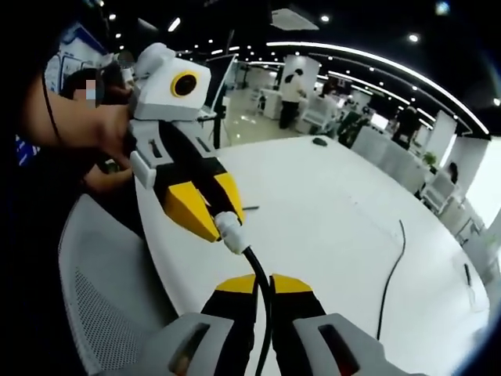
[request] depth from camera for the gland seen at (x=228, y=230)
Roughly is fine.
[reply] It's about 11 centimeters away.
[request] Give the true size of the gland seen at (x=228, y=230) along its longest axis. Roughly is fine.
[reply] It comes to about 3 centimeters.
